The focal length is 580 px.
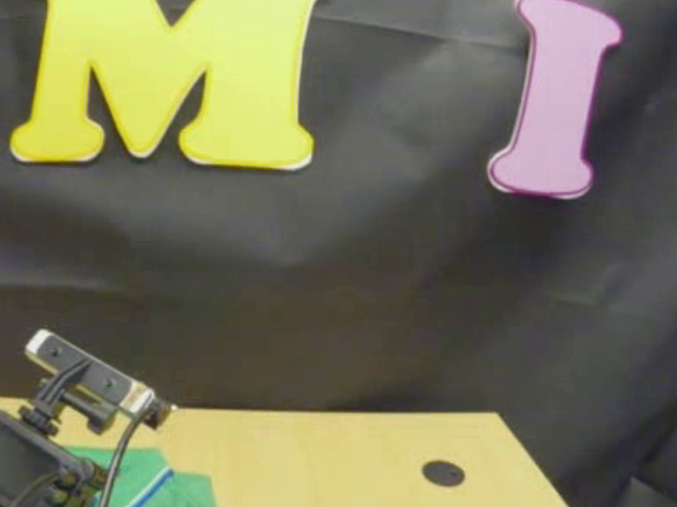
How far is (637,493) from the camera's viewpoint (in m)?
0.84

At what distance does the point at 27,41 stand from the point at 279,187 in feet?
1.22

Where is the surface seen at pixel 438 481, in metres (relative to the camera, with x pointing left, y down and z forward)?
(-0.120, 0.300, 0.603)

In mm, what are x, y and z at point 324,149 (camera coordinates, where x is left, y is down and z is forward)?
(15, -137, 638)

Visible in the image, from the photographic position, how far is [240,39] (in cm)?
59.4

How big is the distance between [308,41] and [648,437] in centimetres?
87.9

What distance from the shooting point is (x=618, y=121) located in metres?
0.68

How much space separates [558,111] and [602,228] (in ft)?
0.63

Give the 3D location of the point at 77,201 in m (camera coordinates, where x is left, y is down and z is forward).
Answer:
(0.298, -0.079, 0.601)

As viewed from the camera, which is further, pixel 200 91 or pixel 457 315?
pixel 457 315

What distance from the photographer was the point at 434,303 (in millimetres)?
715

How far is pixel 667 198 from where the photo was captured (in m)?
0.72

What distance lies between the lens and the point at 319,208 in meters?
0.65

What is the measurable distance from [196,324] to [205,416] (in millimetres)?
146

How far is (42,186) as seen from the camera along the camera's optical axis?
58.8cm

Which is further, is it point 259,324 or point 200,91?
point 259,324

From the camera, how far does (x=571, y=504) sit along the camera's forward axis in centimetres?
86.6

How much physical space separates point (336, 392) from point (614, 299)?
43.3 centimetres

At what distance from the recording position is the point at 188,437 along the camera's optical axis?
635 mm

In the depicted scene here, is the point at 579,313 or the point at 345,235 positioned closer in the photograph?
the point at 345,235

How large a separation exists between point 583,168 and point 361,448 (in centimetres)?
50.5
